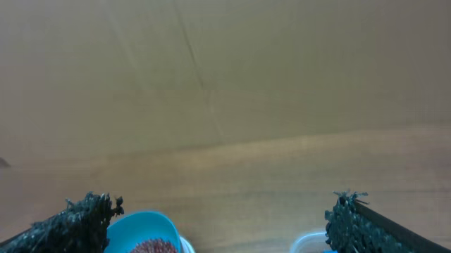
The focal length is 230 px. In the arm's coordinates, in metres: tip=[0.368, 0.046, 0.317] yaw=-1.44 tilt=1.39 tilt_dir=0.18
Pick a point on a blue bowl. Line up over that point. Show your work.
Blue bowl: at (146, 225)
Going straight down, the gripper lands: below the picture
Gap right in the picture ≈ -0.200 m
Gap up in the picture ≈ 0.160 m
Picture right, in the arm's axes = (cos(yaw), sin(yaw)) = (cos(-1.44), sin(-1.44)) = (0.130, -0.991)
Picture up, in the arm's axes = (-sin(yaw), cos(yaw)) = (0.991, 0.130)
Move = gap right × picture right + gap up × picture up = -0.200 × (0.130, -0.991) + 0.160 × (0.991, 0.130) = (0.133, 0.219) m
Goal = tip + move = (0.368, 0.046) + (0.133, 0.219) = (0.501, 0.265) m
Distance to move = √(0.133² + 0.219²) = 0.256 m
Lined up before moving (within 0.02 m)? 0.256 ≥ 0.02, so no
